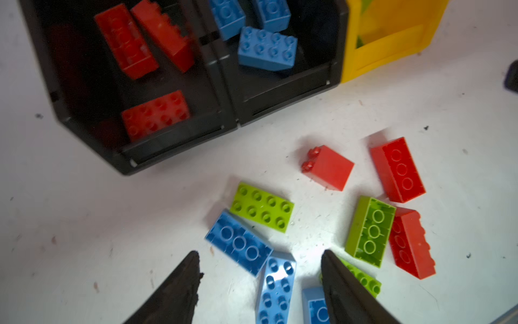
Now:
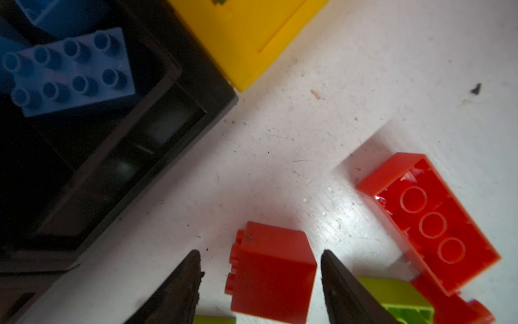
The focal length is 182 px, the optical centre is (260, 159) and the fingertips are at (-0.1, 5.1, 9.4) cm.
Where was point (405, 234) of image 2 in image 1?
[390, 168]
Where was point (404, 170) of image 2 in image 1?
[394, 140]
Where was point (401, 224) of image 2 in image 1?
[389, 163]
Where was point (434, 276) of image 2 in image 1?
[399, 193]
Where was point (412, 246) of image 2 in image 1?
[392, 174]
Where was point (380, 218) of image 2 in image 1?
[377, 166]
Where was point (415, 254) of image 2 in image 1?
[392, 179]
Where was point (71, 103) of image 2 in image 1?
[263, 57]
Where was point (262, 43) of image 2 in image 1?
[359, 67]
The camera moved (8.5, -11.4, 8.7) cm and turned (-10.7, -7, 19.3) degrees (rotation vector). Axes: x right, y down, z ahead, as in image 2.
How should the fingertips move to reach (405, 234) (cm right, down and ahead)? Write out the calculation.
Same point in image 1: (390, 168)
Lens distortion: small
Without the rotation = (390, 168) rotated by (10.7, 7, -19.3) degrees = (421, 80)
Shift in y = 80 - 234 = -154 px
Pixels from centre = 80 - 159 = -79 px
Depth = (focal length * move down - pixels from centre * move ahead) / shift = (182 * (-11.4) - (-79) * 8.7) / (-154) = (-2074.8 - (-687.3)) / (-154) = -1387.5 / (-154) = 9.0 cm
Right of the camera ≈ 7.2 cm
Down from the camera ≈ 3.5 cm
Offset = (right, down, depth) - fingertips = (7.2, 3.5, 9.0) - (-0.1, 5.1, 9.4) = (7.3, -1.6, -0.4) cm
Between the fingers? no
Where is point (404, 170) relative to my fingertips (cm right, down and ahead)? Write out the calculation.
Same point in image 1: (394, 140)
Lens distortion: small
Without the rotation = (394, 140) rotated by (10.7, 7, -19.3) degrees = (419, 45)
Shift in y = 45 - 170 = -125 px
Pixels from centre = 45 - 159 = -114 px
Depth = (focal length * move down - pixels from centre * move ahead) / shift = (182 * (-11.4) - (-114) * 8.7) / (-125) = (-2074.8 - (-991.8)) / (-125) = -1083 / (-125) = 8.7 cm
Right of the camera = (x - centre x) * depth / focal length = (404 - 260) * 8.7 / 182 = 6.9 cm
Down from the camera = (y - centre y) * depth / focal length = (170 - 159) * 8.7 / 182 = 0.5 cm
Offset = (right, down, depth) - fingertips = (6.9, 0.5, 8.7) - (-0.1, 5.1, 9.4) = (7.0, -4.6, -0.7) cm
Between the fingers? no
